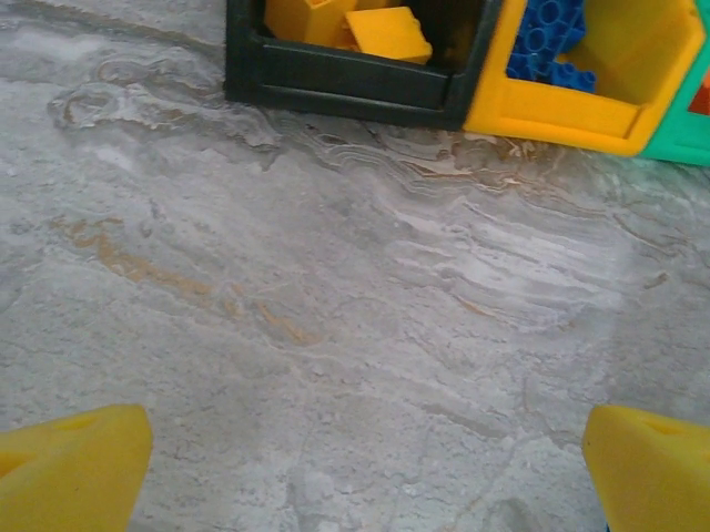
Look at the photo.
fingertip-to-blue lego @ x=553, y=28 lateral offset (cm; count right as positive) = 12
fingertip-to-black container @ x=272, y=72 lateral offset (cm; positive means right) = -4
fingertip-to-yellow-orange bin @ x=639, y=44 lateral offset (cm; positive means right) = 17
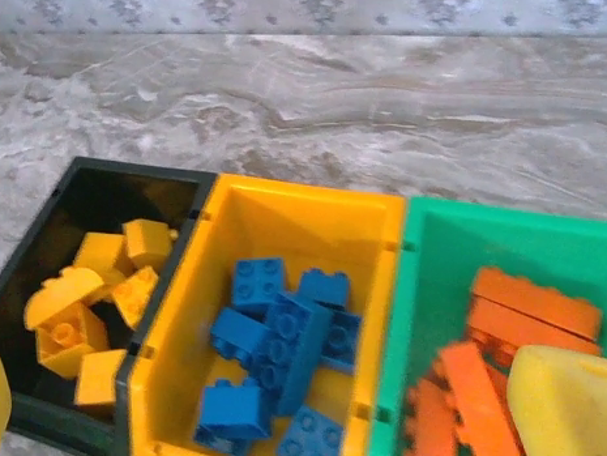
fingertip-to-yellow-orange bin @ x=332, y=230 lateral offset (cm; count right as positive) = 5
